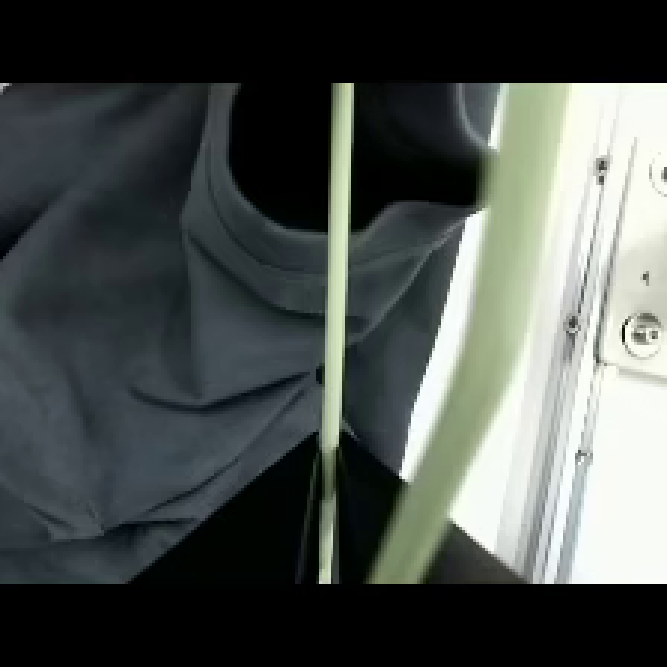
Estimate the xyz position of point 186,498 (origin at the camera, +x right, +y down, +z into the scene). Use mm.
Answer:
(-40, 49, 227)

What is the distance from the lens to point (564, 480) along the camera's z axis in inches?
11.82

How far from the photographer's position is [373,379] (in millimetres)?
259

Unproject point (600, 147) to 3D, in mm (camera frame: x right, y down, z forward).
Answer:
(122, -83, 301)

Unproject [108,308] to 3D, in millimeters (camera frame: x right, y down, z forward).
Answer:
(-62, -11, 218)

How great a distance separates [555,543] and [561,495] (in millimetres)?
20

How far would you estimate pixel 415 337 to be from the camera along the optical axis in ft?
0.859

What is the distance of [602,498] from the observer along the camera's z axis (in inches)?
12.16

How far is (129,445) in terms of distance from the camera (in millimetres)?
219

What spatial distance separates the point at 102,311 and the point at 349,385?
3.57 inches

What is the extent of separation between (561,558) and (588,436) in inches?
2.08

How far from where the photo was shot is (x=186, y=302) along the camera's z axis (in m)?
0.225

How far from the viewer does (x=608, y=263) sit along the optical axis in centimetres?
29.7

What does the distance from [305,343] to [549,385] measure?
0.124m

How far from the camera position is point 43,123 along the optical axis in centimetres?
20.7

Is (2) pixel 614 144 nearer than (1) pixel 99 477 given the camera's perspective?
No

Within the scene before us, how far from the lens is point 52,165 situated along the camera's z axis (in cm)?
20.8

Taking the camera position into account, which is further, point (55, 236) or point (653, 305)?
point (653, 305)

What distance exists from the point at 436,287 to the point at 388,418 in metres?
0.051

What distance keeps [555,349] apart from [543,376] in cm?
1.2

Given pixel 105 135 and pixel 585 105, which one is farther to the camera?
pixel 585 105
